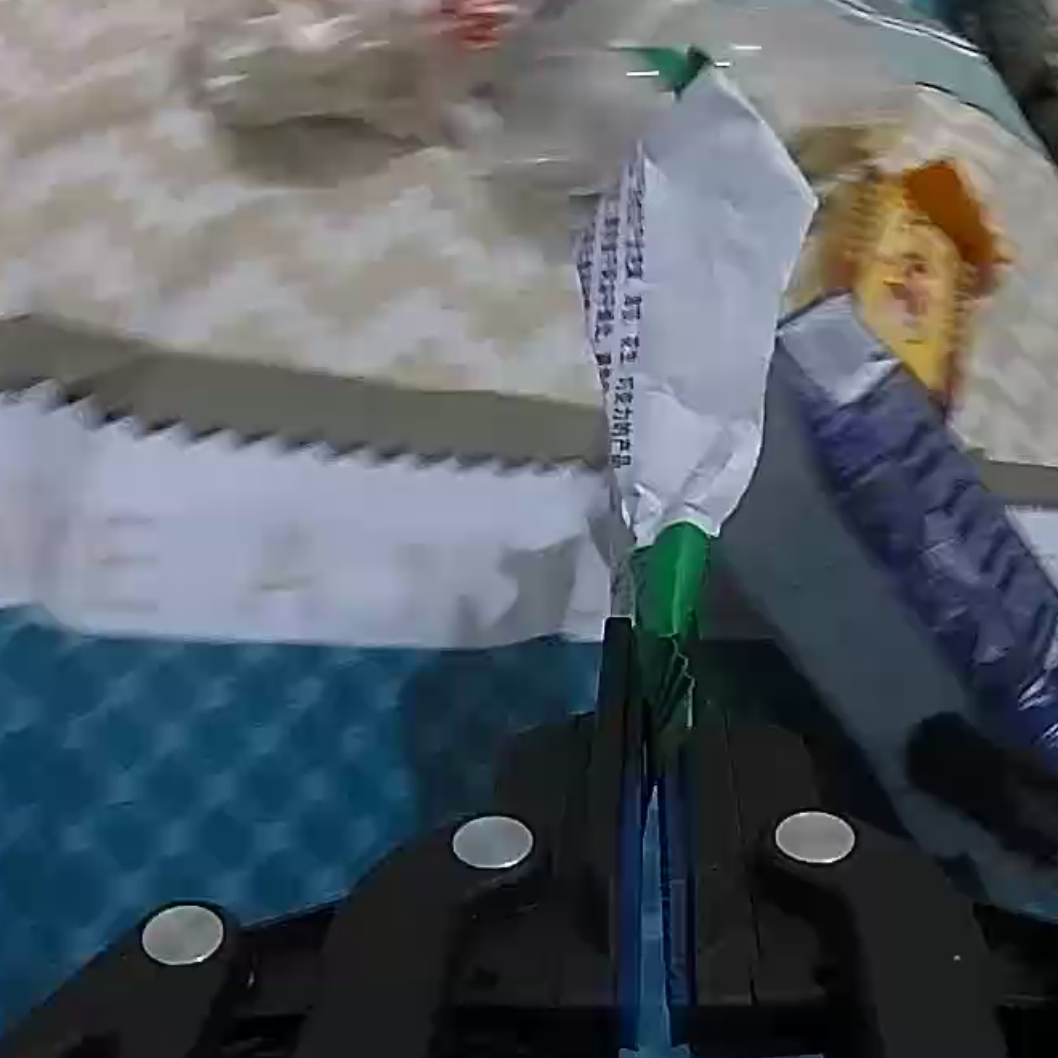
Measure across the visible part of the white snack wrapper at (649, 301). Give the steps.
Actual size ~ 2.4 cm
Edges: (582, 286), (775, 329)
Apparent size = sqrt((775 - 582)**2 + (329 - 286)**2) = 198 px
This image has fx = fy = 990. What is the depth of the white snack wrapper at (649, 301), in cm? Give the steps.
Depth = focal length * actual size / apparent size = 990 * 2.4 / 198 = 12.0 cm
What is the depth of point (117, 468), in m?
0.154
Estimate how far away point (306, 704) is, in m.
0.151
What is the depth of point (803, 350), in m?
0.179
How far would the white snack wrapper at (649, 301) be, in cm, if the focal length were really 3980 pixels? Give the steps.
Depth = focal length * actual size / apparent size = 3980 * 2.4 / 198 = 48.2 cm
